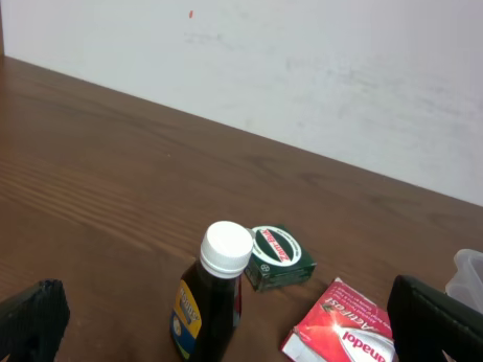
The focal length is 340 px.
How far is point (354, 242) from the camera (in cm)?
41.9
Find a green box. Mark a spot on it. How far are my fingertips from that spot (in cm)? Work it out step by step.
Where the fingertips would meet: at (216, 295), depth ≈ 9.5 cm
Green box: at (281, 266), depth ≈ 31.5 cm
Ahead = object depth − fingertip depth = 31.5 − 9.5 = 22.0 cm
Right of the fingertips ≈ 5.8 cm
Down from the fingertips ≈ 5.1 cm
Total distance = √(ahead² + right² + down²) = √(22.0² + 5.8² + 5.1²) = 23.3 cm
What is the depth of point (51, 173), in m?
0.392
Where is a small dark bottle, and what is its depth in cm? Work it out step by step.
Pixel: (207, 304)
Edges: (180, 284), (240, 299)
Apparent size = √((240 − 180)² + (299 − 284)²) = 62 px
Physical size ≈ 4.1 cm
Depth = focal length × physical size / apparent size = 340 × 4.1 / 62 = 22.5 cm
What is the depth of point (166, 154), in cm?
48.8
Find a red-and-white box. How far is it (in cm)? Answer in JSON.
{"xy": [341, 334], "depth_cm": 25.5}
